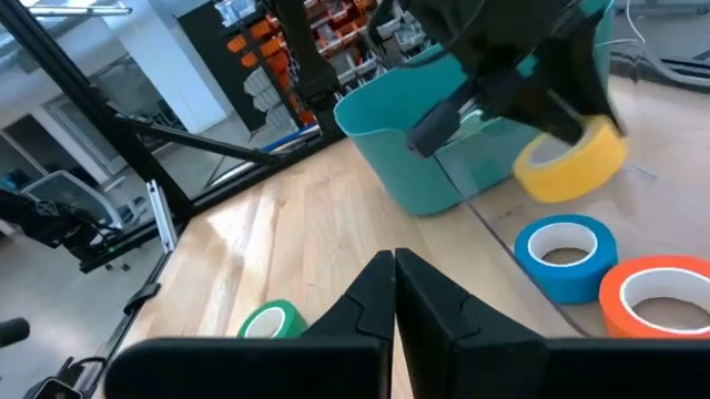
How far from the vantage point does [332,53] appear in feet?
7.228

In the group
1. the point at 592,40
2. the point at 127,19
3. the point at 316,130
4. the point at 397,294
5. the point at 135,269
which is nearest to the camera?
the point at 397,294

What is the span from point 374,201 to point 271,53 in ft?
7.753

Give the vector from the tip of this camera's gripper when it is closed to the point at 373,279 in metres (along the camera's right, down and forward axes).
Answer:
(-0.007, -0.001, -0.028)

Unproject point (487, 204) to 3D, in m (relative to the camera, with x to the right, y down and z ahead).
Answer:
(0.131, 0.003, 0.360)

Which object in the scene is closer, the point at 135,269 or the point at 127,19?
the point at 135,269

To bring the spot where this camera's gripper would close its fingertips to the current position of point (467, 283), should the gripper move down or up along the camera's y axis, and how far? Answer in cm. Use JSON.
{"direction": "down", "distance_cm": 4.9}

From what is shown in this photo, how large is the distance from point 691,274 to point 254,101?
2.830 meters

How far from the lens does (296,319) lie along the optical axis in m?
0.328

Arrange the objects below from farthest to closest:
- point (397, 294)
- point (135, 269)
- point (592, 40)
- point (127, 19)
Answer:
point (127, 19) > point (135, 269) > point (592, 40) > point (397, 294)

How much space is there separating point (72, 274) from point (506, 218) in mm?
4428

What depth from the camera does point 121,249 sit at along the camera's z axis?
77.8 cm

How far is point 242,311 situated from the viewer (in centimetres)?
41.0

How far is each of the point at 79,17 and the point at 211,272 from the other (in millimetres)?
5038

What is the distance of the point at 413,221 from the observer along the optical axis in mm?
396

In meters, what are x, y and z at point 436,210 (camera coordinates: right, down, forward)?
(0.084, 0.009, 0.378)

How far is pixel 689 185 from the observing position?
0.270 meters

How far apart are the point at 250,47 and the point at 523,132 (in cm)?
257.9

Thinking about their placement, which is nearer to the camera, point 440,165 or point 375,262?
point 375,262

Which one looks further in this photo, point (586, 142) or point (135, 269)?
point (135, 269)

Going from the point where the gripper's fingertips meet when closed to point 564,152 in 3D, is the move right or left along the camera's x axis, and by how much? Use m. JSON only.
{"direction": "right", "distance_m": 0.124}

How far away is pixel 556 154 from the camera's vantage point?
23.6cm

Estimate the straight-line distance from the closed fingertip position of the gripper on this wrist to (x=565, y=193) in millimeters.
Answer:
180

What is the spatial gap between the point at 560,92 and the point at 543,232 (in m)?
0.099

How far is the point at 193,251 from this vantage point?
0.615m

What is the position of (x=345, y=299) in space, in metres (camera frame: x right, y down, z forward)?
(-0.002, 0.020, 0.072)

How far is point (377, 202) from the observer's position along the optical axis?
0.463m
